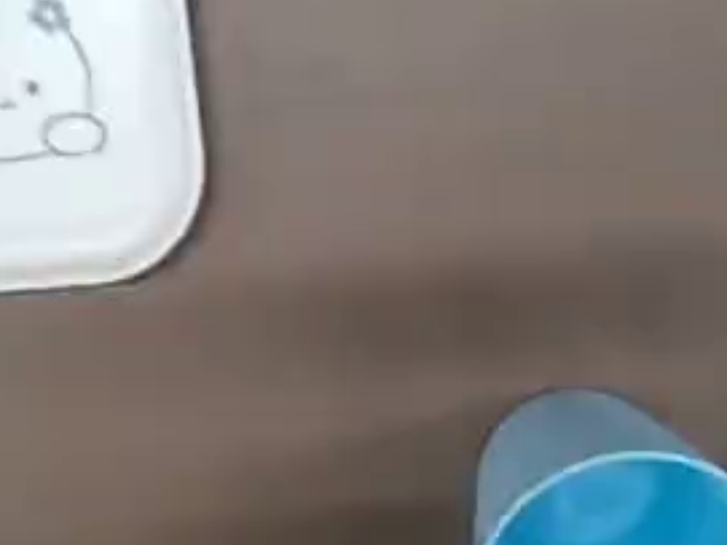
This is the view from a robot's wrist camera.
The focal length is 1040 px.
pixel (183, 514) observed depth ... 13 in
camera range to pixel (138, 277) ... 12 in
pixel (205, 334) depth estimate ... 12 in
camera range to pixel (548, 251) ... 12 in
depth at pixel (433, 224) ... 12 in
pixel (556, 242) distance from viewpoint ... 12 in
